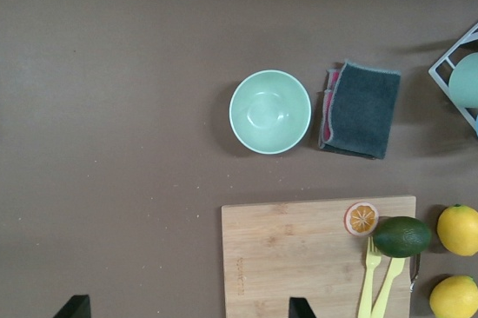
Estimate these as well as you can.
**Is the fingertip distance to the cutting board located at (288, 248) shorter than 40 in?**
yes

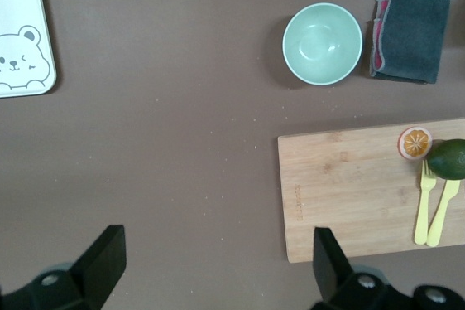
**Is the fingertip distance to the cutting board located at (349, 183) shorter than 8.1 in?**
no

